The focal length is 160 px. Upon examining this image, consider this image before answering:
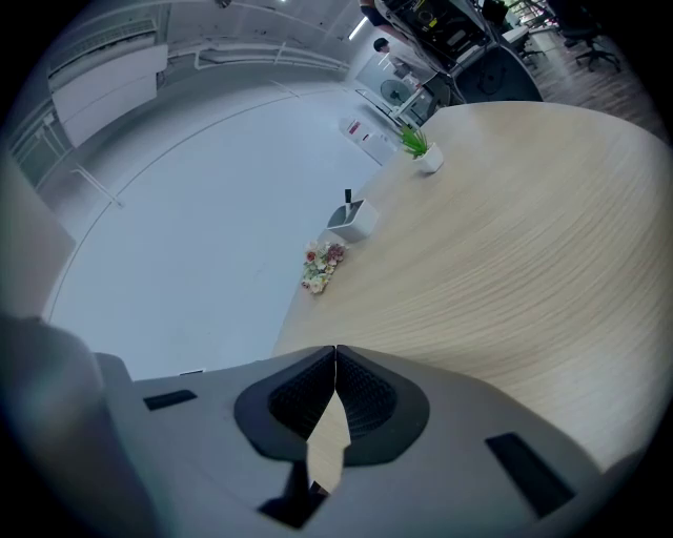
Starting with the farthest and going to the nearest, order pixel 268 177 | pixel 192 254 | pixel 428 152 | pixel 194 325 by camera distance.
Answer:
pixel 268 177 → pixel 192 254 → pixel 194 325 → pixel 428 152

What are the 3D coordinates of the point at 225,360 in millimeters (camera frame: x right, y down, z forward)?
(-573, 482, 662)

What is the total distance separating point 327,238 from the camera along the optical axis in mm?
831

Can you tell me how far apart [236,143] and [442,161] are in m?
1.576

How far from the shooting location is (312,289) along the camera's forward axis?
1.470 feet

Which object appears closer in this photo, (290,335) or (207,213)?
(290,335)

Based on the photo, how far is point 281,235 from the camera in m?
1.017

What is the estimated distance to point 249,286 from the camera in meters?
0.838

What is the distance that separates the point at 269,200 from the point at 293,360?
3.927ft

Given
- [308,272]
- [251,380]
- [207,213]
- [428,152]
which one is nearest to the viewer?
[251,380]

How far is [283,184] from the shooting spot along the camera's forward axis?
3.757 feet

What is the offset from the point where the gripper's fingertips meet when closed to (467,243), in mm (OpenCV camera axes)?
(162, -83, 48)

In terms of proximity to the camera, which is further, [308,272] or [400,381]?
[308,272]

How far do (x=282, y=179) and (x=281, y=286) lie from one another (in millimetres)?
870

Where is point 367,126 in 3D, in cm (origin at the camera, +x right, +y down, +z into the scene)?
(44.8, -199.1, 175.6)

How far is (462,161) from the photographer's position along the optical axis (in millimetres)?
215

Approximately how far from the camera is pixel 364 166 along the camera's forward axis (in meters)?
1.836

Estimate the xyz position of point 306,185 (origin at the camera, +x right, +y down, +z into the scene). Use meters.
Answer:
(-0.247, -0.714, 1.255)

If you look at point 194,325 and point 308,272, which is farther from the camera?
point 194,325

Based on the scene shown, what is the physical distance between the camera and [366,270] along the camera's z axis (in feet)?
1.062

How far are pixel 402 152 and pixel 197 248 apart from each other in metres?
1.134

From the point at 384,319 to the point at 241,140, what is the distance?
1.734 metres

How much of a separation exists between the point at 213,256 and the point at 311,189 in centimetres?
92.6

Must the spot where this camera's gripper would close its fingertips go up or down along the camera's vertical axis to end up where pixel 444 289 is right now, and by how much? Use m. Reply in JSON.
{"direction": "up", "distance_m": 0.030}

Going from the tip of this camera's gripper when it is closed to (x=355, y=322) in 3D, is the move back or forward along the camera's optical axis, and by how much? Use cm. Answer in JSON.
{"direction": "forward", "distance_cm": 15.6}

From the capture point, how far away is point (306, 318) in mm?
469

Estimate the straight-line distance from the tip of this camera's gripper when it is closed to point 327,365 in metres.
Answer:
0.016
